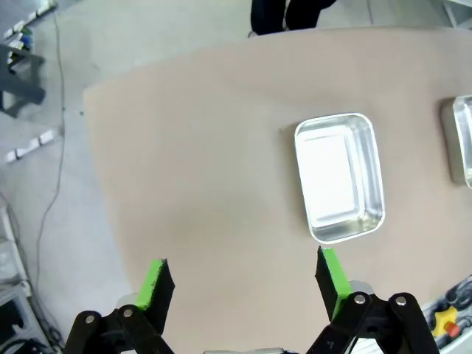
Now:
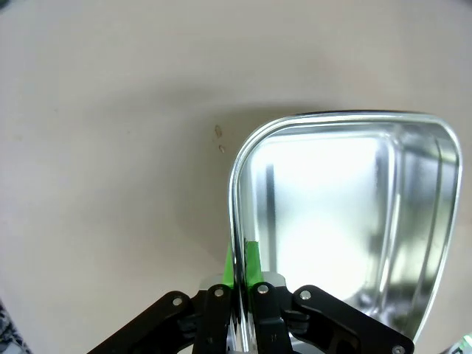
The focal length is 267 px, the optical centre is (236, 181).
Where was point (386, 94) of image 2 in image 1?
[361, 102]
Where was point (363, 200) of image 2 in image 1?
[358, 157]
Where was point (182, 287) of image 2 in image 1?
[270, 224]
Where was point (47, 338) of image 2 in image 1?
hidden
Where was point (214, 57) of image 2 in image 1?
[272, 97]
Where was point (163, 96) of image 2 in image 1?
[251, 119]
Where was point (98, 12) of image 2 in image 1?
[206, 76]
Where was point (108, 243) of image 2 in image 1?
[225, 202]
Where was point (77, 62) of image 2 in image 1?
[199, 103]
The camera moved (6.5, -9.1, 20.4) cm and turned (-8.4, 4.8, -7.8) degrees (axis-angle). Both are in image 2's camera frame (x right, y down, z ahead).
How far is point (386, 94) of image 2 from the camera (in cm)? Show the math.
Same point in image 1: (361, 102)
Lens distortion: too large to triangulate
Estimated depth ≈ 21.8 cm
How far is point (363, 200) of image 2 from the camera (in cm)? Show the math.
Same point in image 1: (358, 157)
Lens distortion: too large to triangulate
Estimated depth ≈ 21.2 cm
